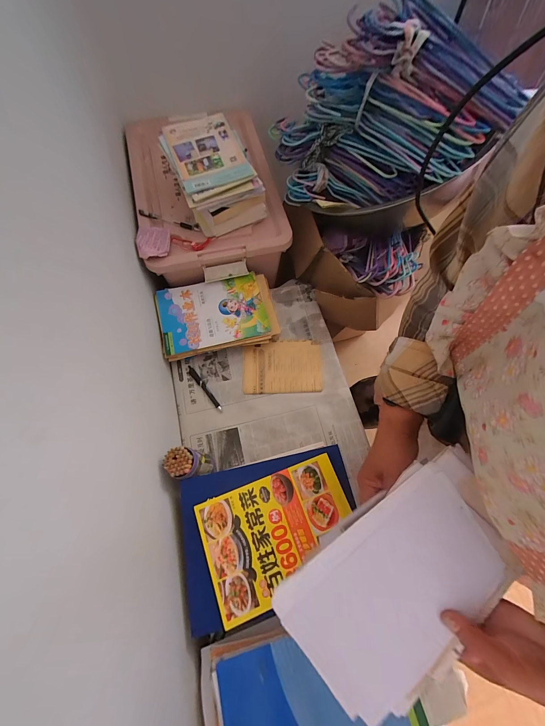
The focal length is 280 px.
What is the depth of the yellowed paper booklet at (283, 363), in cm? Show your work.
Edges: (242, 368), (323, 365)
Actual span ≈ 20.6 cm
Apparent span = √((323 − 242)² + (368 − 365)²) = 81 px
Distance from the camera = focal length × actual span ÷ apparent span = 280 × 20.6 ÷ 81 = 71.2 cm
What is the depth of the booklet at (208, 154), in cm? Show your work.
Edges: (191, 119), (221, 186)
Actual span ≈ 16.2 cm
Apparent span = √((221 − 191)² + (186 − 119)²) = 73 px
Distance from the camera = focal length × actual span ÷ apparent span = 280 × 16.2 ÷ 73 = 62.1 cm
